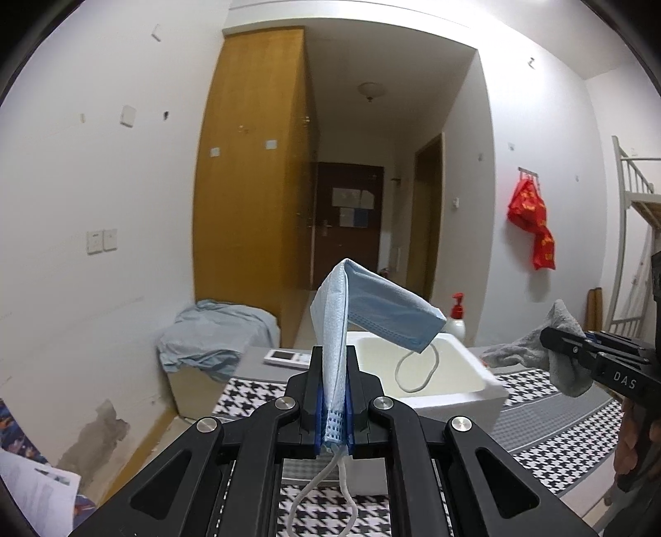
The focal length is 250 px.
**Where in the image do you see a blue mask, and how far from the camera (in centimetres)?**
[372, 313], 15 cm

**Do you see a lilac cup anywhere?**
no

